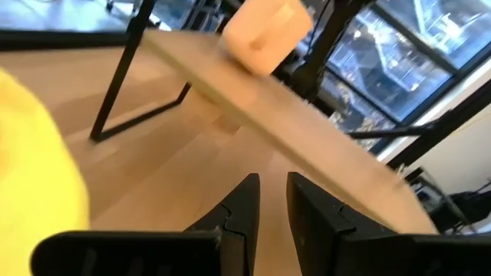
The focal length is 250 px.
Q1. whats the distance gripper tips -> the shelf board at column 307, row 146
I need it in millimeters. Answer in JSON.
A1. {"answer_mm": 159}

